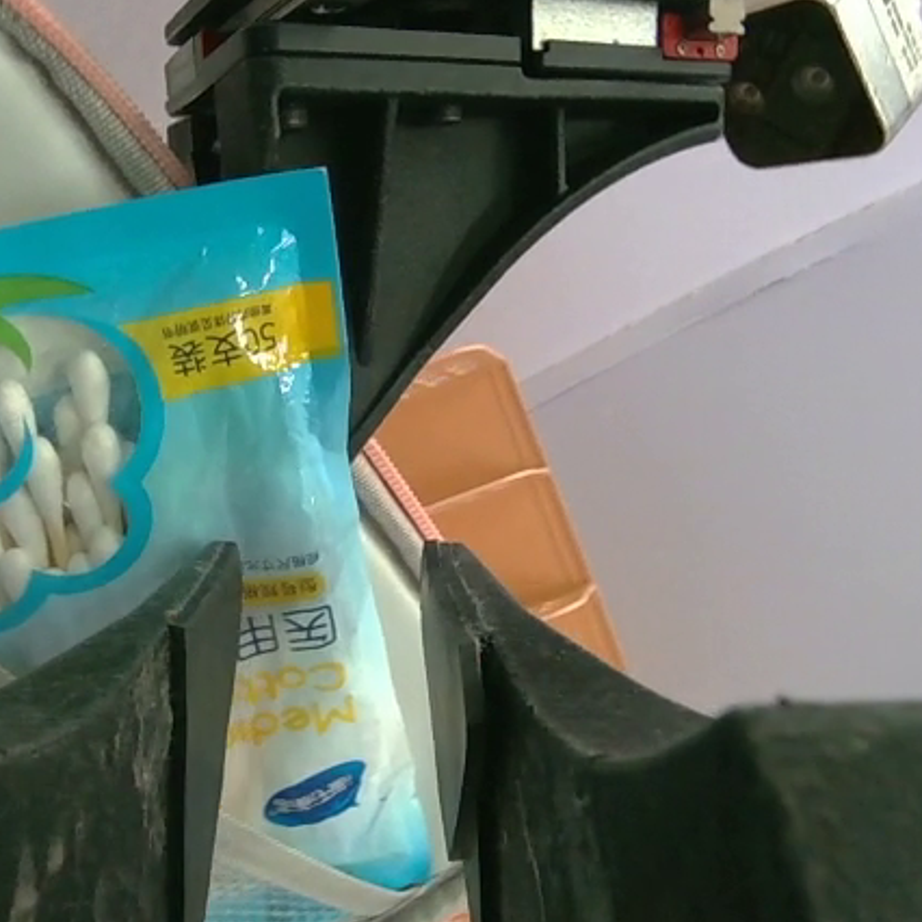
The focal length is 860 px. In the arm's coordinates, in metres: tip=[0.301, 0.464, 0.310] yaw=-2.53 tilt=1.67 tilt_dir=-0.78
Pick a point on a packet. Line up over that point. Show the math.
Packet: pixel (35, 412)
Going straight down, the gripper lands at: (276, 575)
Gap right in the image ≈ -0.047 m
Gap up in the image ≈ 0.003 m
Image right, in the arm's axes = (cos(yaw), sin(yaw)) = (cos(-2.53), sin(-2.53)) = (-0.819, -0.574)
Image up, in the arm's axes = (-sin(yaw), cos(yaw)) = (0.574, -0.819)
Move = gap right * image right + gap up * image up = -0.047 * (-0.819, -0.574) + 0.003 * (0.574, -0.819) = (0.040, 0.025) m
Goal = tip + move = (0.301, 0.464) + (0.040, 0.025) = (0.341, 0.489) m
Length of the move = sqrt(0.040^2 + 0.025^2) = 0.047 m
Lined up before the move (within 0.02 m)? 0.047 >= 0.02, so no
